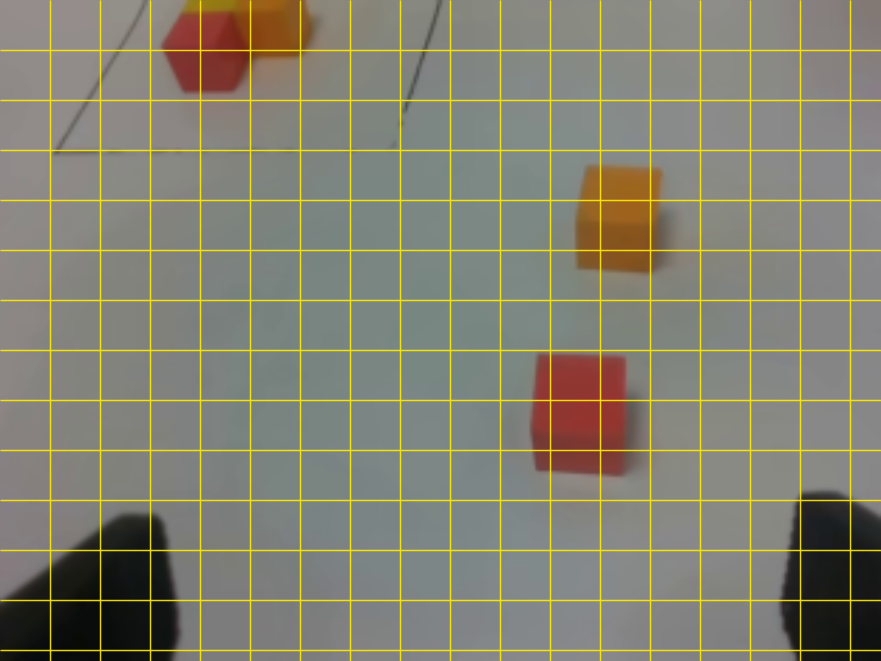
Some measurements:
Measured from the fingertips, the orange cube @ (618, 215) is 33.2 cm away.
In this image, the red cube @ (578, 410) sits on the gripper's right.
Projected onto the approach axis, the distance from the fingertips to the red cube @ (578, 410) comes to 22.2 cm.
